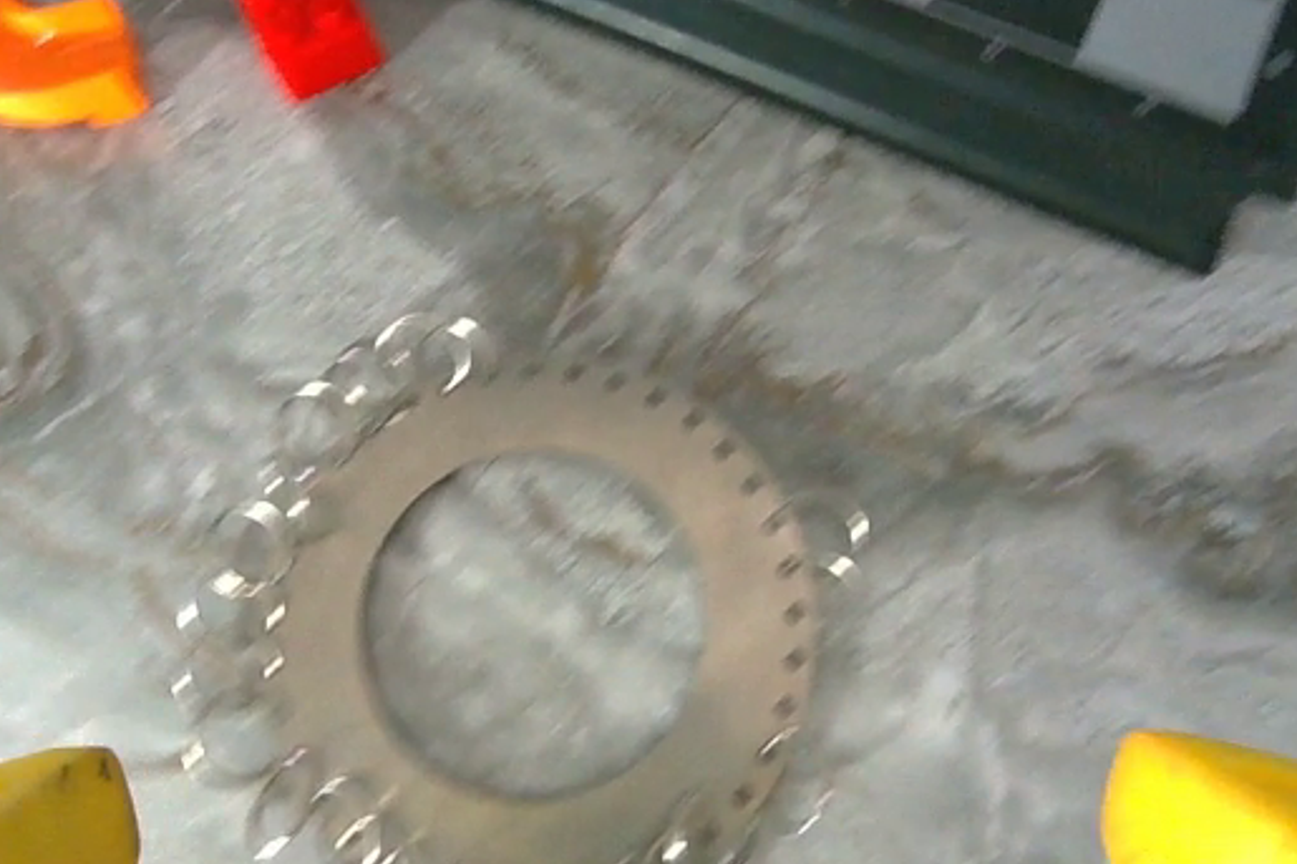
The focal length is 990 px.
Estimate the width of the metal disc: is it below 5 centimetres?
No
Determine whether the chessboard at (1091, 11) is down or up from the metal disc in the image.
up
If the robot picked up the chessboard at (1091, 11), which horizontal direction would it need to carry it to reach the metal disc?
left
